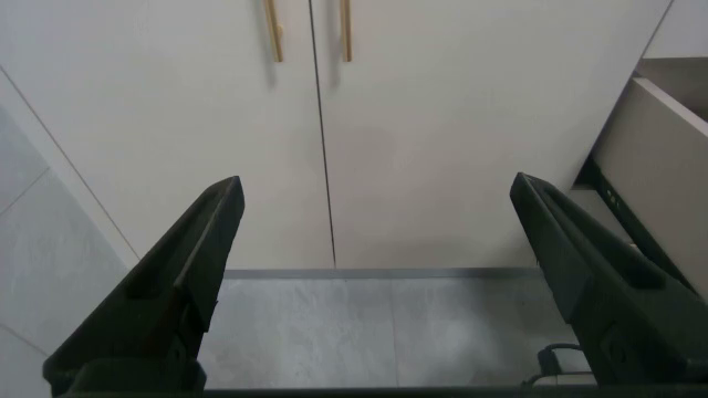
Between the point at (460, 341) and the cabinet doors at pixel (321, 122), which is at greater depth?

The point at (460, 341) is the more distant one.

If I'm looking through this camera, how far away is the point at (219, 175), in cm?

Maybe 52.5 cm.

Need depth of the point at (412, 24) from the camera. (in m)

The point at (412, 24) sits about 0.382 m away.

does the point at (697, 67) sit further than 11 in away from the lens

Yes

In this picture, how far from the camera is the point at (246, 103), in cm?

44.6 cm, roughly.

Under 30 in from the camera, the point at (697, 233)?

Yes

